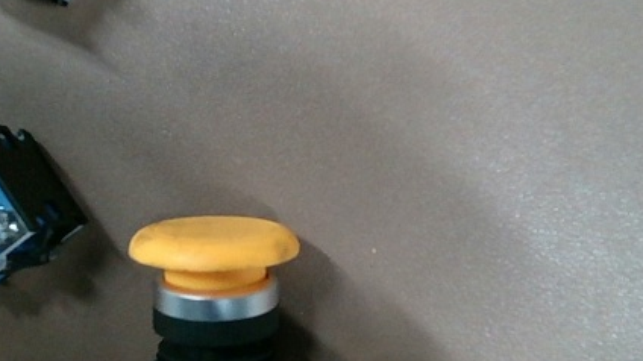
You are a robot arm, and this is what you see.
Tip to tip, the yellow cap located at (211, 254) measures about 1.4 in.
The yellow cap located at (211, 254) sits 4.9 in from the camera.
